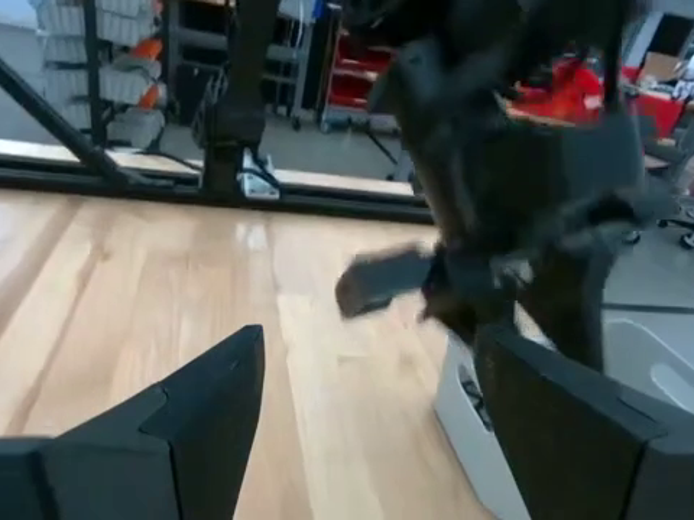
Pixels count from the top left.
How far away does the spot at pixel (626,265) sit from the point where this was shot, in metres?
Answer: 2.84 m.
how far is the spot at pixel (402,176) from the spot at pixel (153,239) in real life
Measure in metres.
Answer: 2.60 m.
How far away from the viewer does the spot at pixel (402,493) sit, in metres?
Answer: 0.31 m.
